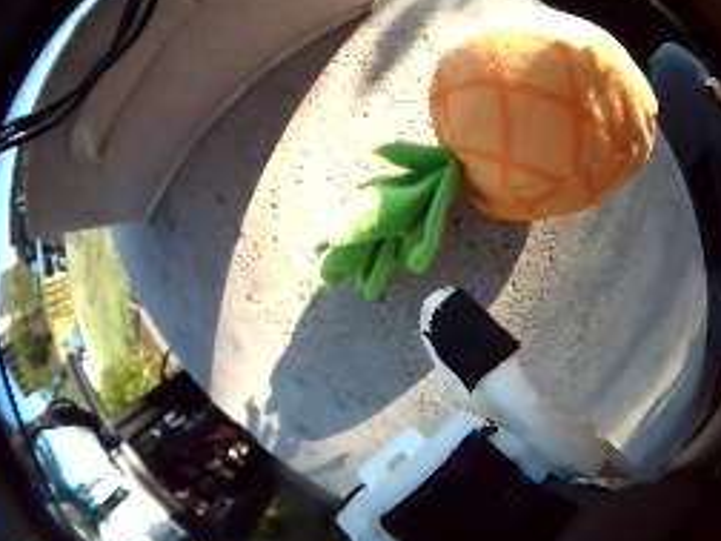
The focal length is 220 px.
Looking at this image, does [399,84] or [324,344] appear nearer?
[399,84]

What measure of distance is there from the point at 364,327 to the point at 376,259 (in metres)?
0.067

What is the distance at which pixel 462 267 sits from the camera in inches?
4.72

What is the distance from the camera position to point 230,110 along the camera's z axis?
13.7 centimetres

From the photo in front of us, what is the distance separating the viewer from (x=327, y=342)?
15.6cm

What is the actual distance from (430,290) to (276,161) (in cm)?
13.3

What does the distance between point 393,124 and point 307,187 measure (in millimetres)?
65

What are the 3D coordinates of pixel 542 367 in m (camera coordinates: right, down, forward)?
(0.128, 0.069, 0.116)

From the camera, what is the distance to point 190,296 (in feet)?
0.652

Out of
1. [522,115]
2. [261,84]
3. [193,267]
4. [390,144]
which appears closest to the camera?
[522,115]

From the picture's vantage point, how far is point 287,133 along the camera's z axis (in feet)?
0.425

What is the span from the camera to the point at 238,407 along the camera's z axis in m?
0.231

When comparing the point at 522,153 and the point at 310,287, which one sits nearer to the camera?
the point at 522,153

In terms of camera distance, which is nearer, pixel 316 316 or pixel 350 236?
pixel 350 236

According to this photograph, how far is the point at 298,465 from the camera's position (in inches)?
9.33

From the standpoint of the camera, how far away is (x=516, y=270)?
0.366ft

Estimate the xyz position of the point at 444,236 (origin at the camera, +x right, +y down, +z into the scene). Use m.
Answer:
(0.048, -0.020, 0.119)

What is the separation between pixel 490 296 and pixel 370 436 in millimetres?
165

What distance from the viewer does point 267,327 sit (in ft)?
0.561

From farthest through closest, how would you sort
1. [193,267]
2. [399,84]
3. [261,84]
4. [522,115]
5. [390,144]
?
[193,267]
[261,84]
[399,84]
[390,144]
[522,115]

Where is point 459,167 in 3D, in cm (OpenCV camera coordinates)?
(3.4, -3.6, 6.8)

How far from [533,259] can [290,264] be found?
15.7 centimetres

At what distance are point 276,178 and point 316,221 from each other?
0.043 meters
